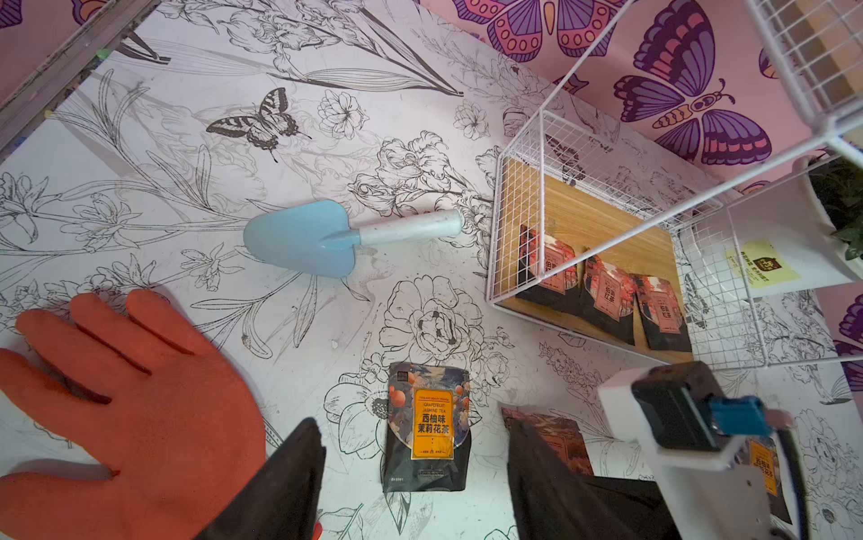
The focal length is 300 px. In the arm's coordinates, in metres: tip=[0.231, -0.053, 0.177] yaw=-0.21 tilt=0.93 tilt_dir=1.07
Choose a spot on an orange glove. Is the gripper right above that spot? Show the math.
Orange glove: pixel (131, 411)
Where the gripper would land: (343, 416)
Gap right in the picture ≈ -0.133 m
Gap up in the picture ≈ 0.004 m
Picture right, in the arm's axes = (cos(yaw), sin(yaw)) = (cos(-0.21), sin(-0.21)) = (0.978, -0.208)
Picture up, in the arm's axes = (-sin(yaw), cos(yaw)) = (0.208, 0.978)
Move = gap right · picture right + gap up · picture up = -0.133 · (0.978, -0.208) + 0.004 · (0.208, 0.978) = (-0.129, 0.032) m
New position = tip + move = (0.231, -0.053) + (-0.129, 0.032) = (0.102, -0.021) m
Length of the move = √((-0.129)² + 0.032²) = 0.133 m
Lined up (within 0.02 m)? 0.133 ≥ 0.02, so no
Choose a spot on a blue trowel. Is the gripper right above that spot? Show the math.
Blue trowel: pixel (304, 236)
Where the gripper would land: (343, 416)
Gap right in the picture ≈ -0.047 m
Gap up in the picture ≈ 0.135 m
Picture right, in the arm's axes = (cos(yaw), sin(yaw)) = (cos(-0.21), sin(-0.21)) = (0.978, -0.208)
Picture up, in the arm's axes = (-sin(yaw), cos(yaw)) = (0.208, 0.978)
Move = gap right · picture right + gap up · picture up = -0.047 · (0.978, -0.208) + 0.135 · (0.208, 0.978) = (-0.018, 0.142) m
New position = tip + move = (0.231, -0.053) + (-0.018, 0.142) = (0.213, 0.089) m
Length of the move = √((-0.018)² + 0.142²) = 0.143 m
Lined up (within 0.02 m)? 0.143 ≥ 0.02, so no
